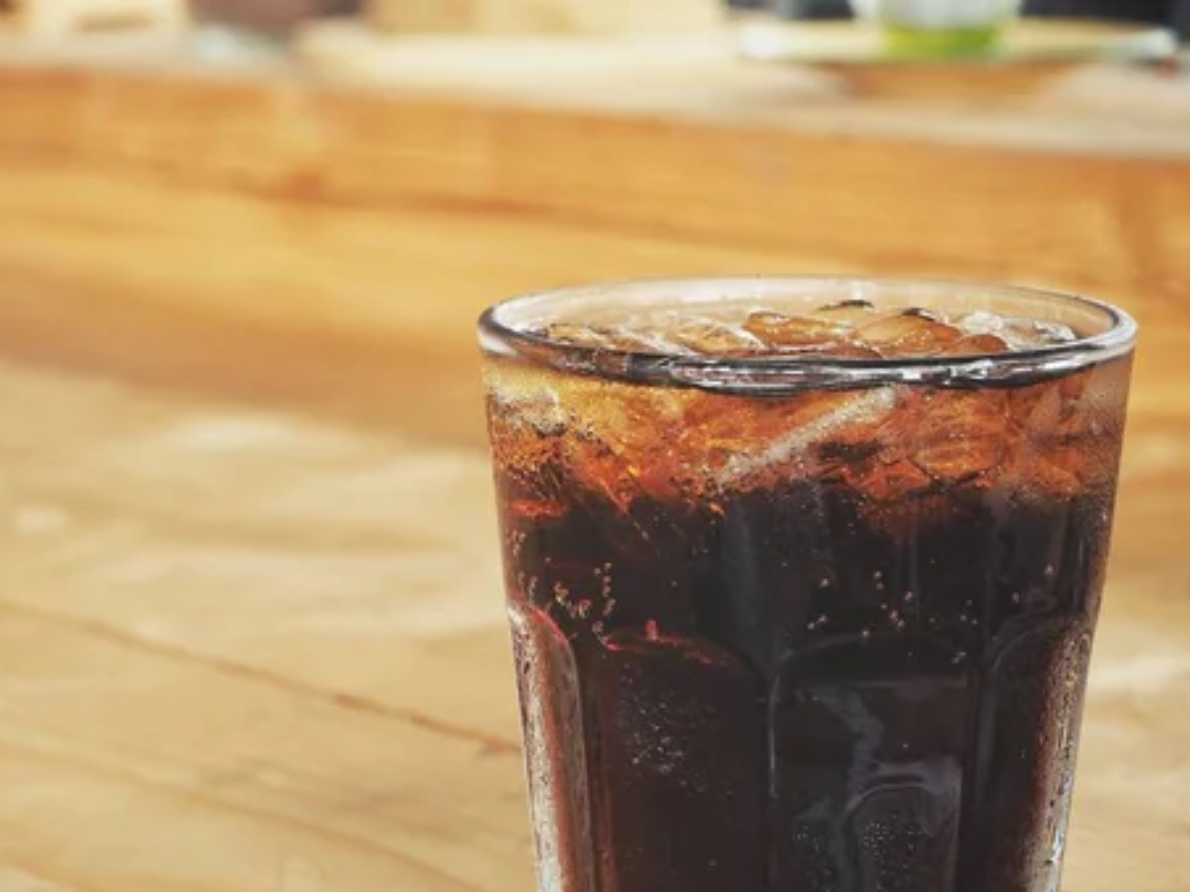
- depth to the clear glass tumbler at (804,651): 53 cm.
- camera range to the glass rim at (796,364): 52 cm.
- nearer of the spot at (269,851) and the spot at (1007,777): The spot at (1007,777).
